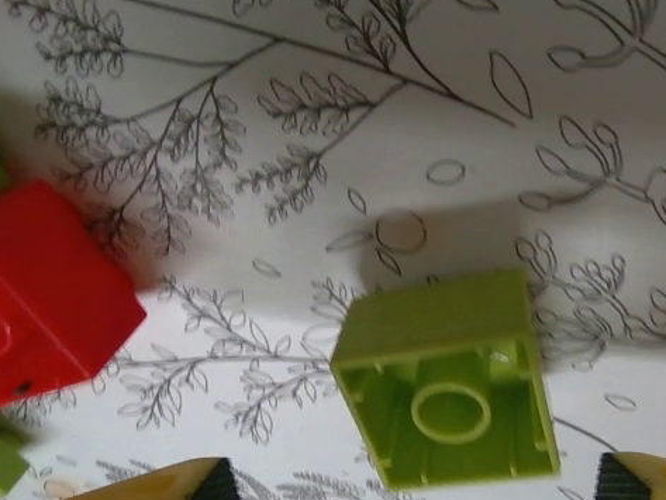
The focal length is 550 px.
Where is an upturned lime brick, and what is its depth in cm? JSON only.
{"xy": [447, 378], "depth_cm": 8.9}
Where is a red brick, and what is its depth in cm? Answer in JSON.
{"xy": [27, 293], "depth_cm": 8.6}
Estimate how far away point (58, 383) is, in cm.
9.6
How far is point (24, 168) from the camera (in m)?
0.100
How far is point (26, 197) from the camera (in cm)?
9.1
